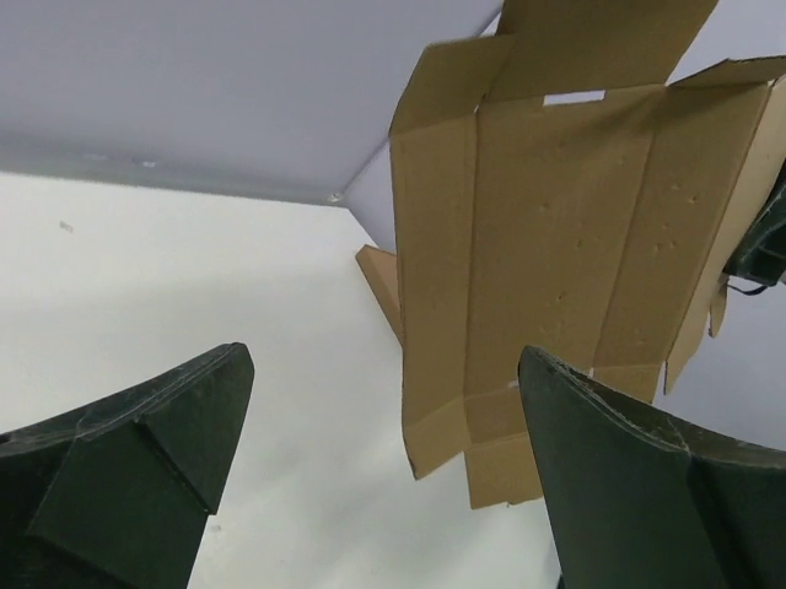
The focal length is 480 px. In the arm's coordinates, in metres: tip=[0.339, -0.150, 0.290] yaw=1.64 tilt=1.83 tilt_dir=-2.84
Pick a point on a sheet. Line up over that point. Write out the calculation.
Sheet: at (577, 221)
Spot straight below the gripper: below the picture
Gap right in the picture ≈ 0.071 m
Gap up in the picture ≈ 0.109 m
Picture right, in the arm's axes = (cos(yaw), sin(yaw)) = (cos(1.64), sin(1.64)) = (-0.069, 0.998)
Picture up, in the arm's axes = (-sin(yaw), cos(yaw)) = (-0.998, -0.069)
Move = gap right × picture right + gap up × picture up = 0.071 × (-0.069, 0.998) + 0.109 × (-0.998, -0.069) = (-0.114, 0.063) m
New position = tip + move = (0.339, -0.150) + (-0.114, 0.063) = (0.225, -0.087) m
Length of the move = √((-0.114)² + 0.063²) = 0.130 m
Lined up already (within 0.02 m)? 0.130 ≥ 0.02, so no
